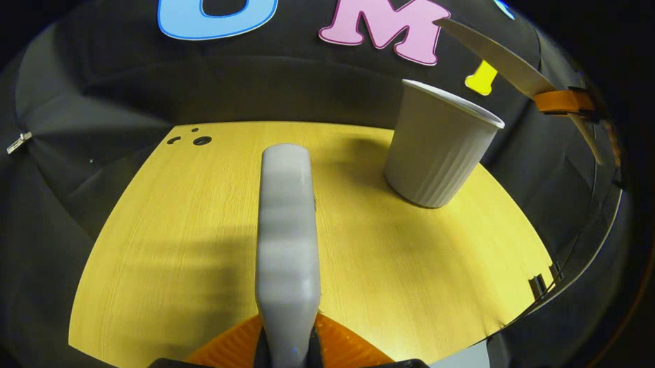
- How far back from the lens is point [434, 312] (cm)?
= 25.5
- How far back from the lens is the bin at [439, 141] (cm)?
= 36.3
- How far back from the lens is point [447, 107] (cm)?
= 31.4
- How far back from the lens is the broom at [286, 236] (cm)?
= 10.6
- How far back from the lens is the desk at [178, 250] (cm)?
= 26.8
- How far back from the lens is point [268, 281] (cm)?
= 9.1
